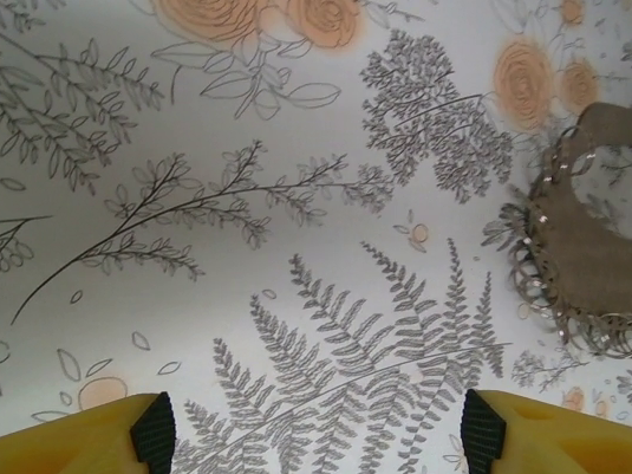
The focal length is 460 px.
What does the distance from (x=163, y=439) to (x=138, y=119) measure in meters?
0.089

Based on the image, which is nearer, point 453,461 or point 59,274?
point 59,274

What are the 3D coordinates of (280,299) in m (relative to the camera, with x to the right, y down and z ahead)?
(-0.012, 0.021, 0.156)

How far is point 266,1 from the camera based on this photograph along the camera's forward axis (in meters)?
0.152

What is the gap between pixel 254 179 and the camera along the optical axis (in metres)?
0.151

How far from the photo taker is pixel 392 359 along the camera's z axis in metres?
0.180

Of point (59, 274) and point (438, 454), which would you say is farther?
point (438, 454)

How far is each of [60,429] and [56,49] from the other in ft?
0.328

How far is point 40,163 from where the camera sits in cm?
12.2

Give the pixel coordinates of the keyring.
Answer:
[572, 272]

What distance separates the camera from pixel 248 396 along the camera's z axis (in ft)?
0.497

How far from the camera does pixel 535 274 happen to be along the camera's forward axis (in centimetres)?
22.0

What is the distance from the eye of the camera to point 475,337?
0.660 feet

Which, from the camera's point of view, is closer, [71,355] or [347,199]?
[71,355]

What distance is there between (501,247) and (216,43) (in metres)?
0.147

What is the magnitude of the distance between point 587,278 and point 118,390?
225mm

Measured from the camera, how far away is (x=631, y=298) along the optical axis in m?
0.257

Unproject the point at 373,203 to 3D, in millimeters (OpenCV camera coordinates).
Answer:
(22, -12, 174)
